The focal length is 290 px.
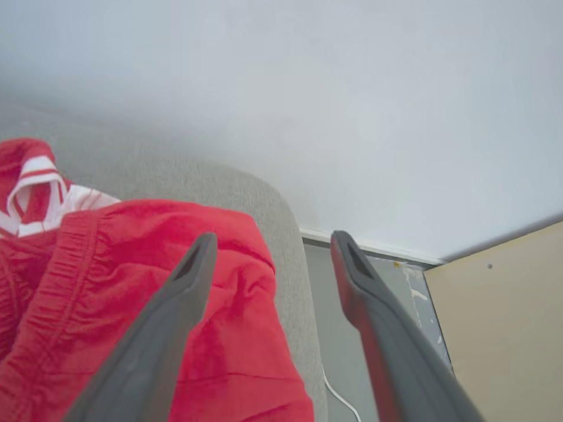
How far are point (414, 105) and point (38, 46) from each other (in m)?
0.454

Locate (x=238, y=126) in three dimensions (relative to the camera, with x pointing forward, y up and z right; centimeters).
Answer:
(41.7, 11.9, -6.1)

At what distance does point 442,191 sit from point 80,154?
579 mm

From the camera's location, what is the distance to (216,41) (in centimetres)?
32.6

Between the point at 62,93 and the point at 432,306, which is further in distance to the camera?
the point at 432,306

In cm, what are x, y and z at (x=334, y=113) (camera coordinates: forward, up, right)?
(41.0, 13.4, 7.3)

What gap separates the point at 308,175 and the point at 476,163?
29.7 cm

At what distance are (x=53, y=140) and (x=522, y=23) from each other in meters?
0.489

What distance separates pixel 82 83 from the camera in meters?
0.351

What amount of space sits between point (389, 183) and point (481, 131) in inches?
6.22

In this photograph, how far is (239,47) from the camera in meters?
0.332

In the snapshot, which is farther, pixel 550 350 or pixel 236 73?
pixel 550 350

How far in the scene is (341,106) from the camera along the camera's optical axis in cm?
40.1

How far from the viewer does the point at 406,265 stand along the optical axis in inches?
35.31

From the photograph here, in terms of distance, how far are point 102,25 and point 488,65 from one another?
0.445 meters

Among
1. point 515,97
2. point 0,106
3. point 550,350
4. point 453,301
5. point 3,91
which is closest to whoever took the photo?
point 0,106

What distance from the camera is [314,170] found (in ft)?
1.636

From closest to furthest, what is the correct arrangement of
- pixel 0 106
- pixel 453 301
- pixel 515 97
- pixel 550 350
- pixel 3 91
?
pixel 0 106 → pixel 3 91 → pixel 515 97 → pixel 550 350 → pixel 453 301

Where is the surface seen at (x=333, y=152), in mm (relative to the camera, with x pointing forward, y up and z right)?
(469, 93, 84)

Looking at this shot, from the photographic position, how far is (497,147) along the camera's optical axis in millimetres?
483

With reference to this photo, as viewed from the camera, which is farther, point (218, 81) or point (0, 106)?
point (218, 81)

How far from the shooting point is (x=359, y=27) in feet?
1.061

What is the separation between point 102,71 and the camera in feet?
1.122
